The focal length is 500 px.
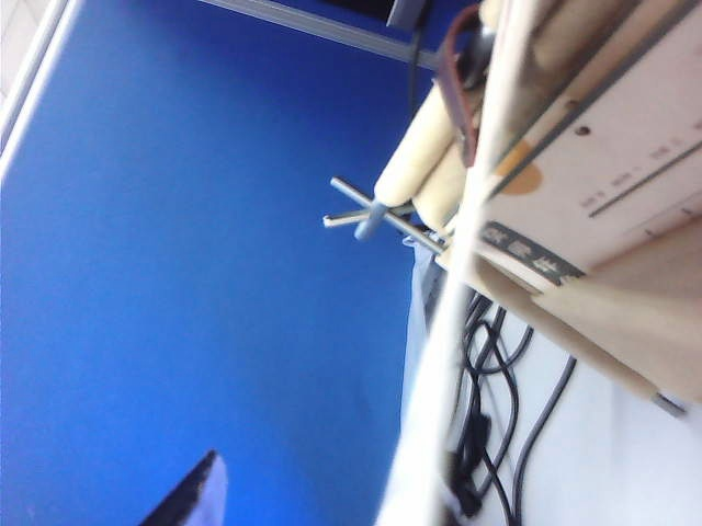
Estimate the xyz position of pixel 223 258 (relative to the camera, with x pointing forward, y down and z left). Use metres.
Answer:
(0.484, -0.003, 0.130)

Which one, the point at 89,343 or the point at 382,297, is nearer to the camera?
the point at 89,343

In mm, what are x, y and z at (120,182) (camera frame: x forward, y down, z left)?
(475, -75, 225)

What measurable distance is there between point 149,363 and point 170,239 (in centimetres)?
11.6

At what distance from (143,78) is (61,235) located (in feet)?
0.58

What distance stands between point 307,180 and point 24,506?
0.38 metres

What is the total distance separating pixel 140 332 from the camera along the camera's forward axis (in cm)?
44.8

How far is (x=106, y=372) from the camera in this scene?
0.43m

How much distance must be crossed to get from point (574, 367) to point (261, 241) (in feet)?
1.02

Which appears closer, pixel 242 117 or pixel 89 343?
pixel 89 343

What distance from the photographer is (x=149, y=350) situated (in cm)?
44.6

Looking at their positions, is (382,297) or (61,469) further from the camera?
(382,297)

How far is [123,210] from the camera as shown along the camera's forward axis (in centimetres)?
46.9

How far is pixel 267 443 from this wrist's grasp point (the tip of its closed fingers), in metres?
0.38

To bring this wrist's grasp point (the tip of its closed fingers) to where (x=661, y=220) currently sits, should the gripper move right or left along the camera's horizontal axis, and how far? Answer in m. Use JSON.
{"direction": "right", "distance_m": 0.091}

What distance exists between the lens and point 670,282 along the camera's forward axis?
5.86 inches

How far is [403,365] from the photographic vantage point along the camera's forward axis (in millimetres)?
504

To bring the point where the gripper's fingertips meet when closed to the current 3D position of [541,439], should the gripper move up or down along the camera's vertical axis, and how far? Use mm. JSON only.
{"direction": "down", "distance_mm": 75}

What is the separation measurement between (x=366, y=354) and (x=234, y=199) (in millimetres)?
204

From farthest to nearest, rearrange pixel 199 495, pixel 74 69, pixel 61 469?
1. pixel 74 69
2. pixel 61 469
3. pixel 199 495

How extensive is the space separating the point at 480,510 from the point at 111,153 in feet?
1.46

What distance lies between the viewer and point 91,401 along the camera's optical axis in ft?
1.40

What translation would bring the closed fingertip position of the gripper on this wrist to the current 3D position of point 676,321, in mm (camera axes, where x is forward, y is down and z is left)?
(62, -18, -109)

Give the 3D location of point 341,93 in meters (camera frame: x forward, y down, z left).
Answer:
(0.567, -0.191, 0.018)

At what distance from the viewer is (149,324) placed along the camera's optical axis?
17.76 inches

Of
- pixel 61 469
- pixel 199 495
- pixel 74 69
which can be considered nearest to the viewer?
pixel 199 495

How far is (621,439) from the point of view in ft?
0.82
